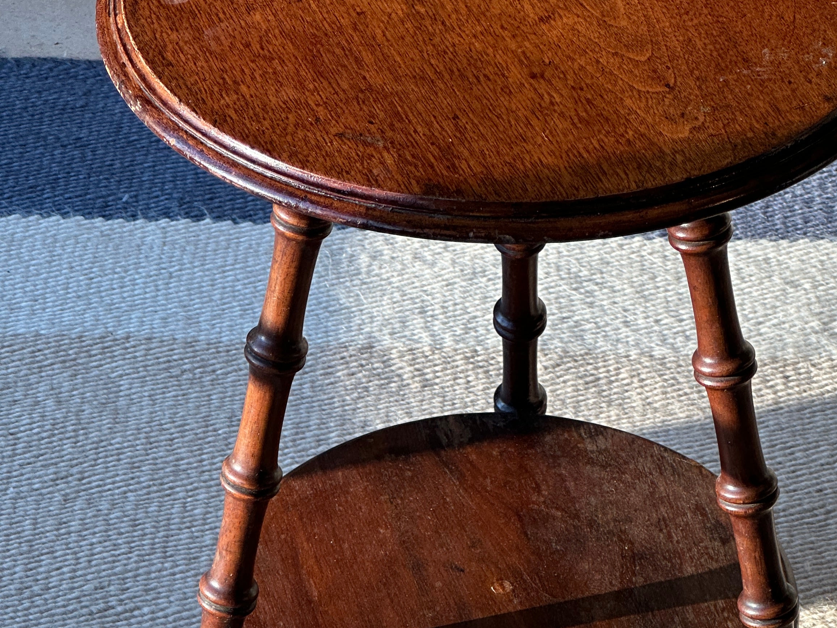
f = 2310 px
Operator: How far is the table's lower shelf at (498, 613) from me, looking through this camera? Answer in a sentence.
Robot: The table's lower shelf at (498, 613) sits about 1.44m away.
